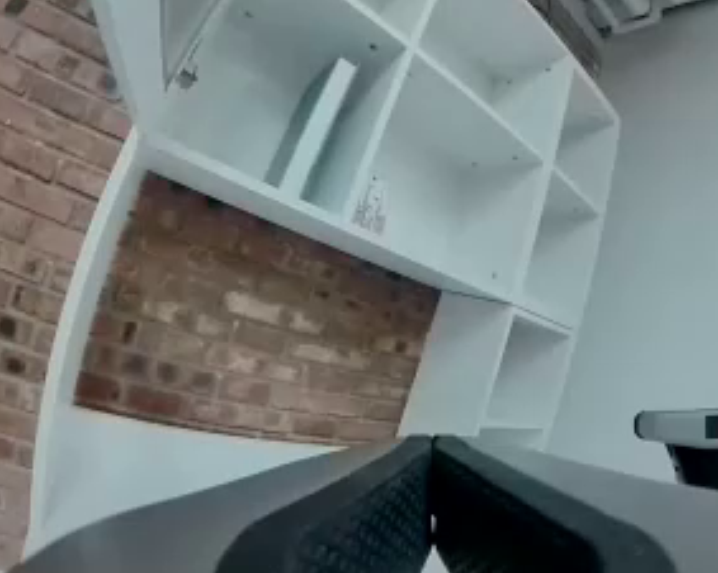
between the point at 254,247 and the point at 315,485 which is further from camera -> The point at 254,247.
Could you work out the distance between the point at 328,97 and the point at 254,247? -> Approx. 359 millimetres.
Is the point at 290,59 less than 330 millimetres out from the lens? Write 1 for yes and 0 for no. -> 0
Can you tell if the point at 328,97 is closer to the camera than the point at 262,257? Write 1 for yes and 0 for no. -> 1
Give me the range from the camera to the point at 592,158. -> Approx. 951 millimetres.
